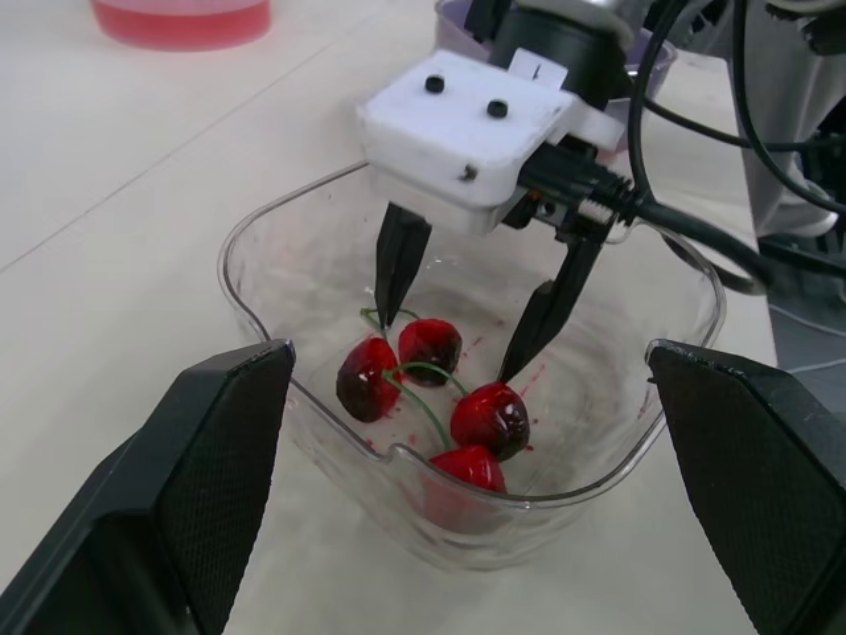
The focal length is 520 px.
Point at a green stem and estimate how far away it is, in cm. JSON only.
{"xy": [386, 373], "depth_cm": 20.6}
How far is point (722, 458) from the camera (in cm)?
7.7
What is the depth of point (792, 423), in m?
0.064
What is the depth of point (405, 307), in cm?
26.5
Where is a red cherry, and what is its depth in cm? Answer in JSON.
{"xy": [492, 417], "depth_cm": 19.6}
